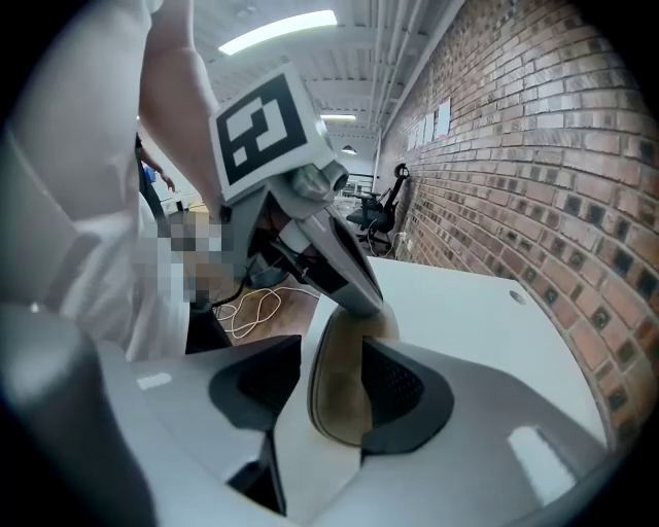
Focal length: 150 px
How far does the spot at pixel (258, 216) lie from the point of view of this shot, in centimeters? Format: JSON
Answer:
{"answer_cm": 10.5}
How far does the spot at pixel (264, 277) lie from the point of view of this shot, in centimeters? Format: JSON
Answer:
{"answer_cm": 143.8}
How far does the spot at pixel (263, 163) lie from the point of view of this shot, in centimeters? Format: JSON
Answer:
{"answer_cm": 8.7}
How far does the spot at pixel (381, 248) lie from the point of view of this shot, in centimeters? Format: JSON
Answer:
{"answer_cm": 207.5}
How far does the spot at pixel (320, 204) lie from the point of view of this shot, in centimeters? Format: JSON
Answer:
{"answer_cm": 12.7}
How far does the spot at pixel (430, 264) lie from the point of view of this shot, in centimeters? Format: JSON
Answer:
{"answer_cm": 97.1}
